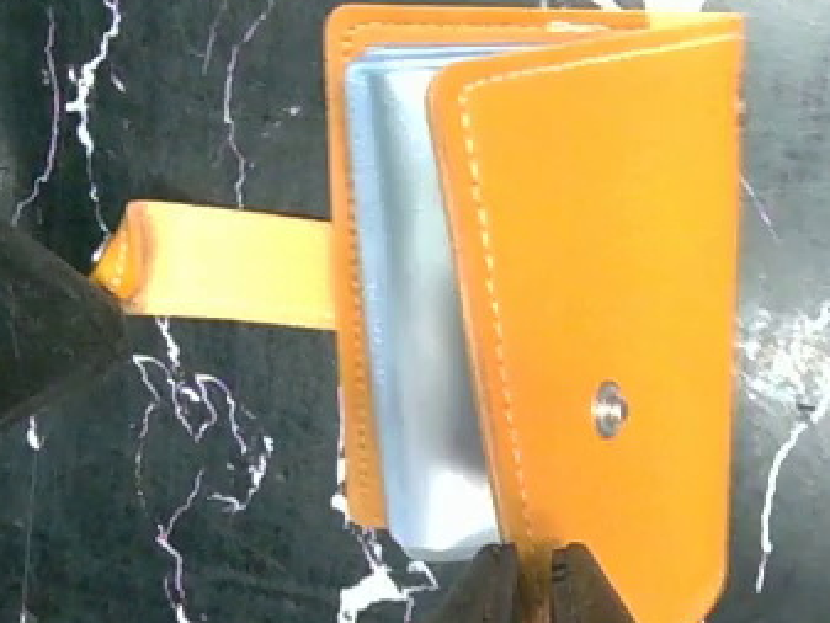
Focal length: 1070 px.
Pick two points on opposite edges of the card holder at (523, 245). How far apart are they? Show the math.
Real size ≈ 11.0 cm
Opposite edges: (326, 48), (728, 488)
Apparent size = √((728 − 326)² + (488 − 48)²) = 596 px
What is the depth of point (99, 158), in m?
0.20
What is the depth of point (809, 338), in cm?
21.4
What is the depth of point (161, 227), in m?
0.20
